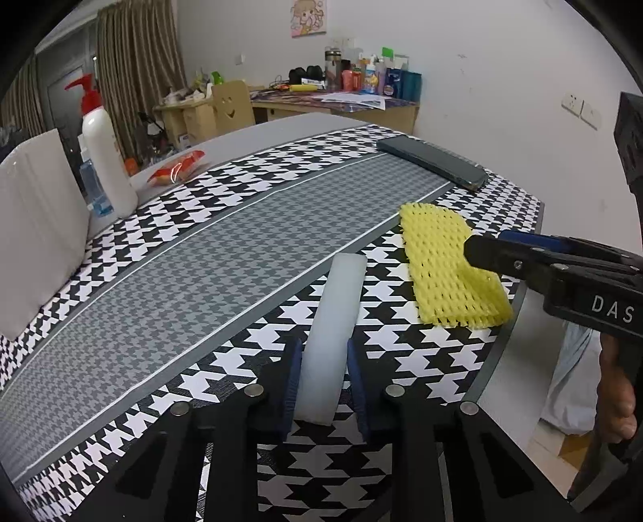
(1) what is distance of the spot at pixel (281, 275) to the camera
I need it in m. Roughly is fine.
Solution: 0.16 m.
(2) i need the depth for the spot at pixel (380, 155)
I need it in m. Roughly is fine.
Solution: 0.31 m.
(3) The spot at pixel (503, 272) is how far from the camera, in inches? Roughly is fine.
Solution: 4 in.
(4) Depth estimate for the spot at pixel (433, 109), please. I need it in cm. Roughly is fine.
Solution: 80 cm.
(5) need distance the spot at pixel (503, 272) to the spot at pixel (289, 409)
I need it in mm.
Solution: 122 mm.
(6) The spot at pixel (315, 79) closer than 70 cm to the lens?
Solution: No.
